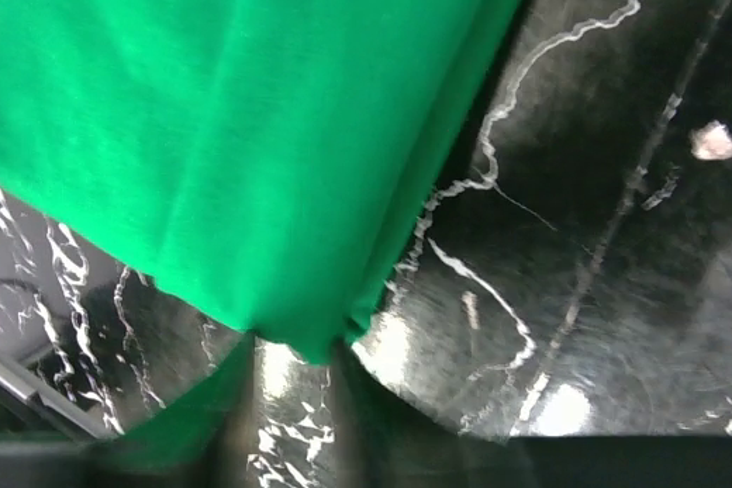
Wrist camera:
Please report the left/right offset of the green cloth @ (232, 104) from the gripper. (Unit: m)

0.013 m left.

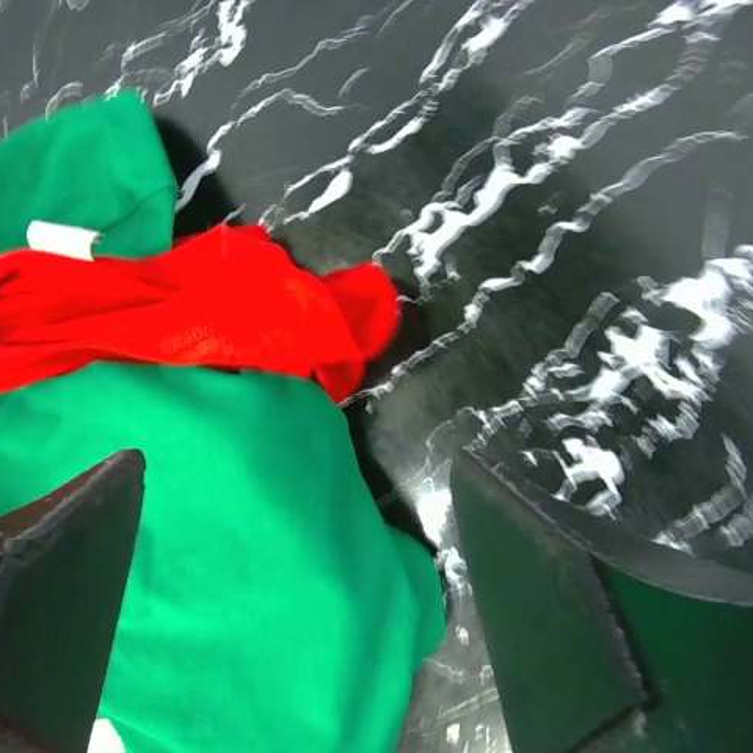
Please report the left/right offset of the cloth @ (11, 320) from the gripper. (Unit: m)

0.123 m left.

